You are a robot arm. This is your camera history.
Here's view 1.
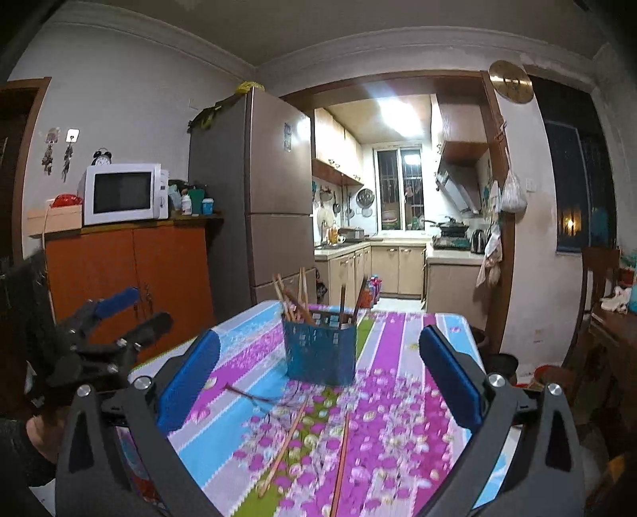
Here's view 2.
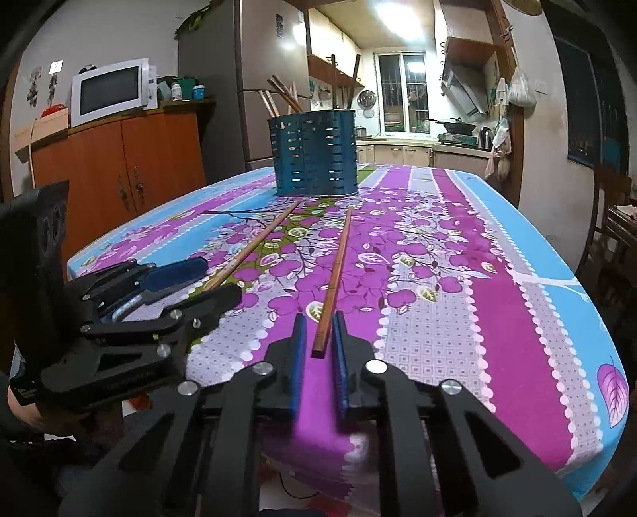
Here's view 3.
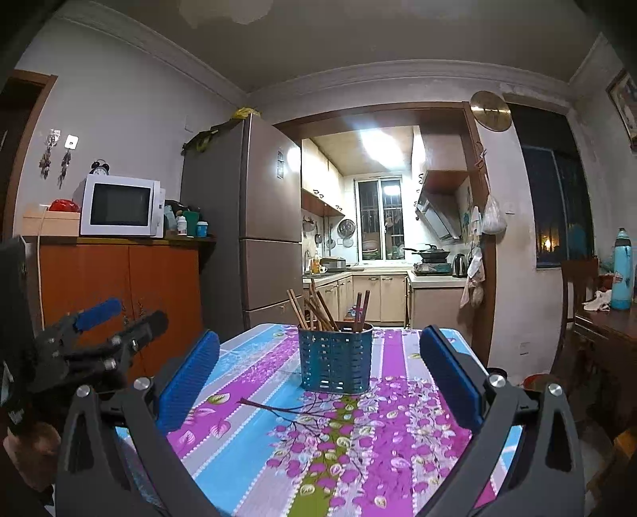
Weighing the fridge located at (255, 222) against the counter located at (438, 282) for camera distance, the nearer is the fridge.
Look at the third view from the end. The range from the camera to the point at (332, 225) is 11 feet.
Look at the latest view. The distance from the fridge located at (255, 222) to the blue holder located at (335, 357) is 3 feet.
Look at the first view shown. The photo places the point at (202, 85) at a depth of 4 feet.
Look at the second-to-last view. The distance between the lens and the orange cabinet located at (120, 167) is 2 feet.
